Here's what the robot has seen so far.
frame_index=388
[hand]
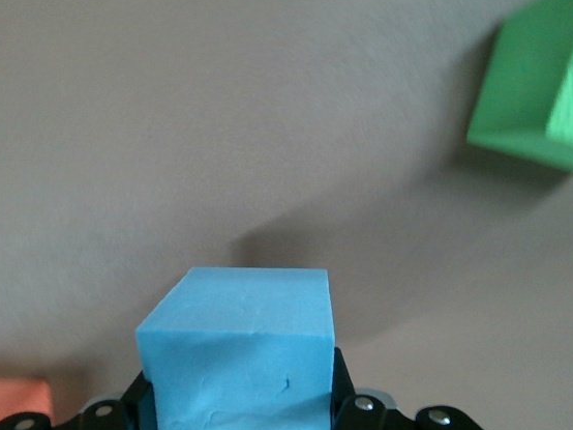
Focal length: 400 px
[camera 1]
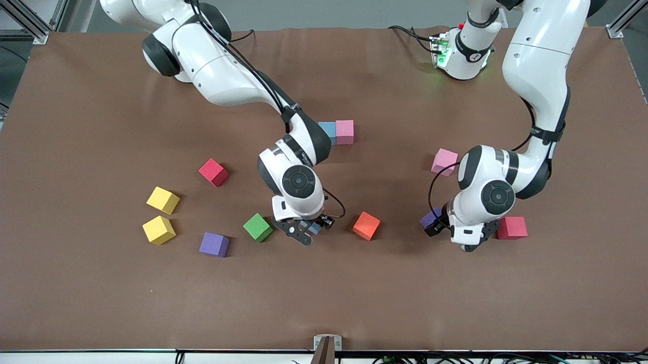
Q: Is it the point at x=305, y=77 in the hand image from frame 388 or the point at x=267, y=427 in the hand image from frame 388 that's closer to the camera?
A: the point at x=267, y=427 in the hand image from frame 388
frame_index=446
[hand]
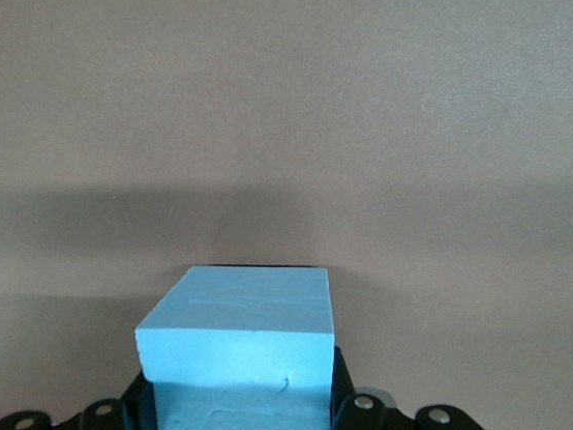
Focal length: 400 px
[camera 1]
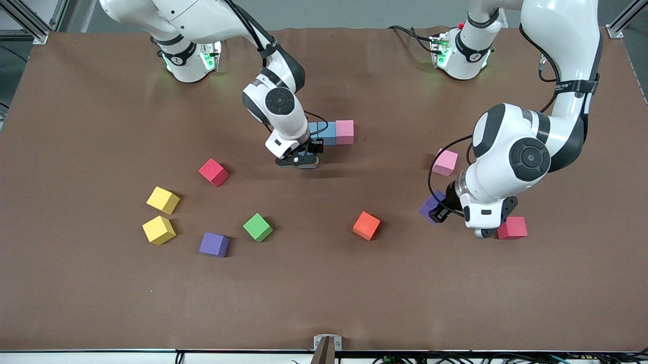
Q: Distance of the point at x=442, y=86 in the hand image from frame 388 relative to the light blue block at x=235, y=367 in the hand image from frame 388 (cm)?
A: 16.1cm
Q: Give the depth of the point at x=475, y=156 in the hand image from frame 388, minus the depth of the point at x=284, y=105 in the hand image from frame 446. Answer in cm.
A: 2.9cm
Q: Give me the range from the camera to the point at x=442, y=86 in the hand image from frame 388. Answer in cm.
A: 19.7cm
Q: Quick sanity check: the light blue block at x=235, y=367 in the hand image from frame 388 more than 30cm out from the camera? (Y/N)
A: N
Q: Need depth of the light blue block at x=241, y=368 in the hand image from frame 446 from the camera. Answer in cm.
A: 12.2cm
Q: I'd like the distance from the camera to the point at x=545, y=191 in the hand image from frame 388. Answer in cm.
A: 20.5cm
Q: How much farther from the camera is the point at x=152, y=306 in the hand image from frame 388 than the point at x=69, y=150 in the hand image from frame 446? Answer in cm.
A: 2.9cm
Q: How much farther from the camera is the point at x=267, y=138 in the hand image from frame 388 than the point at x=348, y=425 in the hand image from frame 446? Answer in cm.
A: 9.8cm
